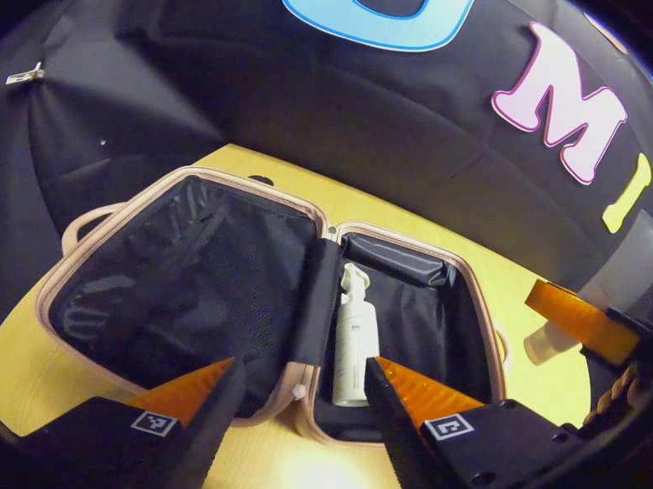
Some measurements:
Tell me how far into the scene point 455,402 sits, measured from the camera. Use inches. -> Roughly 3.3 inches.
How far does the camera sit from point 265,282 (inches)? -> Roughly 10.0 inches.
nearer the camera? point 153,97 or point 314,321 -> Point 314,321.
Depth of point 379,183 minus depth of point 374,105 (inches)? -> Roughly 5.8 inches.
Estimate the camera's range to point 223,351. Use inches. -> Roughly 7.2 inches.
What's the 3D distance point 265,282 to point 153,97 (inches)? -> Roughly 19.4 inches.
